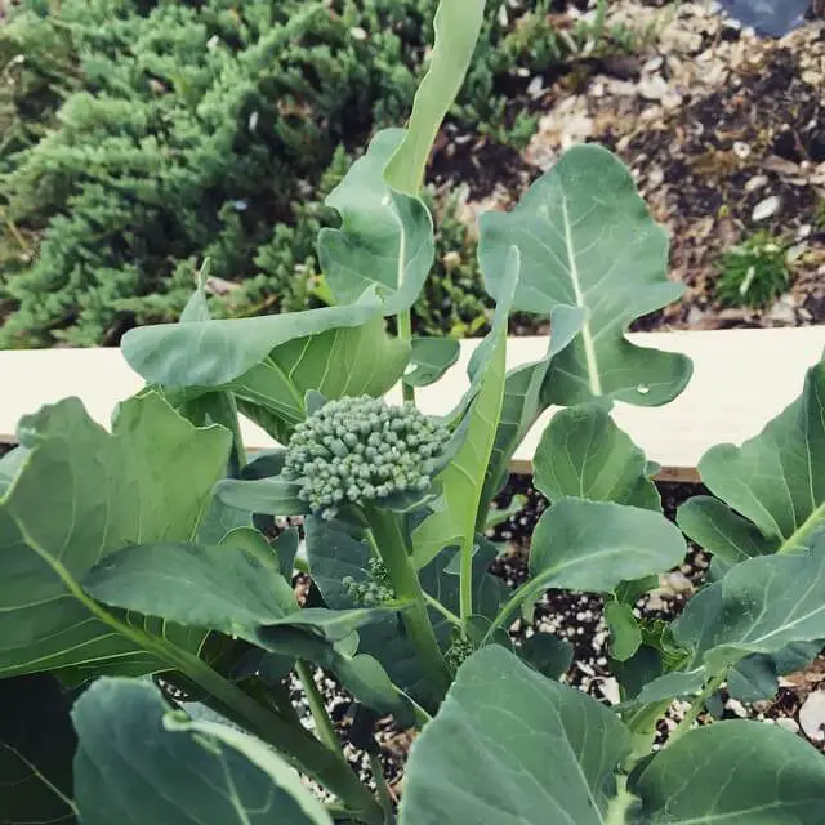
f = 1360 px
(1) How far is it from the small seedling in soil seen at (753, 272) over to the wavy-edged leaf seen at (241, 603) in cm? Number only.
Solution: 66
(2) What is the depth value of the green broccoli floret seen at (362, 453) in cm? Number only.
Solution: 46
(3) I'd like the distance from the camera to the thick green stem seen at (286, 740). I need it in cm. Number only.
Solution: 53
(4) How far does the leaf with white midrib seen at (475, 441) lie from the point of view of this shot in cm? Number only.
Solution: 50
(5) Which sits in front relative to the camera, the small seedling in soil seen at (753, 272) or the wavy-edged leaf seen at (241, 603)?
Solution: wavy-edged leaf
